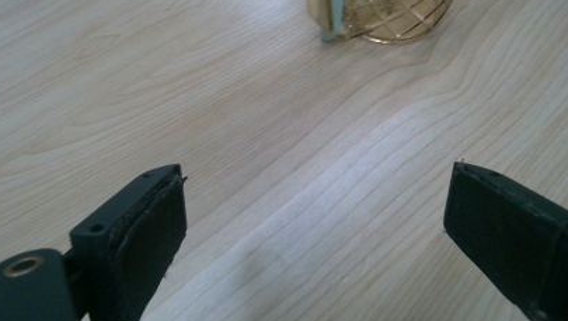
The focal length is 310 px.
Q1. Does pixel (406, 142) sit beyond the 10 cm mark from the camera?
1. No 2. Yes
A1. 2

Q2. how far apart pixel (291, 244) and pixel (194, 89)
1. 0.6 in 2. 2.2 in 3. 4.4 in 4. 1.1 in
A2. 3

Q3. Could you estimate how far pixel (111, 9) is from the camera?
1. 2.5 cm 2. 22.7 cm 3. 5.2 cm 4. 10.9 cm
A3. 2

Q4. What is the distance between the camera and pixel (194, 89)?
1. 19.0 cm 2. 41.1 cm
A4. 1

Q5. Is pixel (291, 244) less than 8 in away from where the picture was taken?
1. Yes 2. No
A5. 1

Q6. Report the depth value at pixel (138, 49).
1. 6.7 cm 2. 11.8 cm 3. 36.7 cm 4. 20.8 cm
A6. 4

